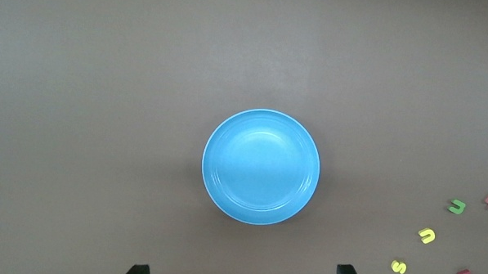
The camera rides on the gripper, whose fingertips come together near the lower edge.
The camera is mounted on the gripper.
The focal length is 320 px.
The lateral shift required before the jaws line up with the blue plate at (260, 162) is 3 mm right.
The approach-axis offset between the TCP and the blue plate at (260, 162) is 387 mm.
